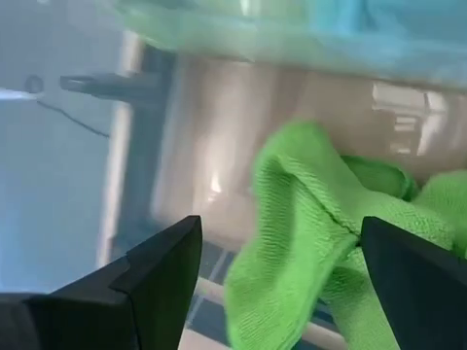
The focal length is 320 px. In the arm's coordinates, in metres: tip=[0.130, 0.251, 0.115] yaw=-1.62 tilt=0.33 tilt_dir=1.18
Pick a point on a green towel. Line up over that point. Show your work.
Green towel: at (320, 190)
Where the gripper would land: (307, 196)
Error right in the picture ≈ 0.006 m
Error up in the picture ≈ 0.004 m
Picture right, in the arm's axes = (cos(yaw), sin(yaw)) = (cos(-1.62), sin(-1.62)) = (-0.049, -0.999)
Picture up, in the arm's axes = (-sin(yaw), cos(yaw)) = (0.999, -0.049)
Move = error right * picture right + error up * picture up = 0.006 * (-0.049, -0.999) + 0.004 * (0.999, -0.049) = (0.004, -0.006) m
New position = tip + move = (0.130, 0.251) + (0.004, -0.006) = (0.134, 0.245) m
Length of the move = sqrt(0.004^2 + (-0.006)^2) = 0.007 m
Already lined up (within 0.02 m)? 0.007 < 0.02, so yes
